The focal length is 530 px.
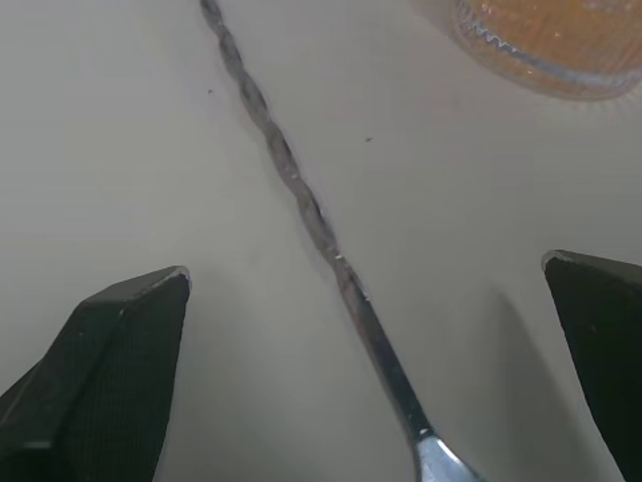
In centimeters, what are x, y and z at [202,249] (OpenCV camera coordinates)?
(-2.5, 0.2, 11.1)

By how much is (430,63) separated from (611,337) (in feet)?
0.344

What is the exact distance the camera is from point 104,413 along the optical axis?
2.53 inches

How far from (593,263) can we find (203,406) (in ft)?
0.233

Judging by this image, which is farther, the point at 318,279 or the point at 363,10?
the point at 363,10

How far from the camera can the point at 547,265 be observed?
0.350 feet

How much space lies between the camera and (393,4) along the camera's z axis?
0.173m

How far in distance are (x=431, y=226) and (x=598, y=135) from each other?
0.065m

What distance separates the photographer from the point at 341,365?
0.334ft

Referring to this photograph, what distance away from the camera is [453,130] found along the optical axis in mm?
141

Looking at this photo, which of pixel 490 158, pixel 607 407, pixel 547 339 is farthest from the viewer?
pixel 490 158

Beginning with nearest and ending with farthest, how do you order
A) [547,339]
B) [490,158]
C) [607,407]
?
[607,407] < [547,339] < [490,158]

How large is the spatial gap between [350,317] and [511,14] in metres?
0.106

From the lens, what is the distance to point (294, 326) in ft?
0.345

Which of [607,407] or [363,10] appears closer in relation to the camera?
[607,407]

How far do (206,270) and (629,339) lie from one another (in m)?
0.076

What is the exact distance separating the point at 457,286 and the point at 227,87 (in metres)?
0.079

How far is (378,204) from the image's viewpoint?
0.399 feet

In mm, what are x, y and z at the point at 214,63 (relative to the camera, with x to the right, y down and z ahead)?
(-30, -49, 144)

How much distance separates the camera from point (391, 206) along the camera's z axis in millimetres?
122

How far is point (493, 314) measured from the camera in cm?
10.8

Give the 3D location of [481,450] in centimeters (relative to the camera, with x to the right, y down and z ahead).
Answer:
(2.8, 3.7, 9.4)

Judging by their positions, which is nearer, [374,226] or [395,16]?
[374,226]
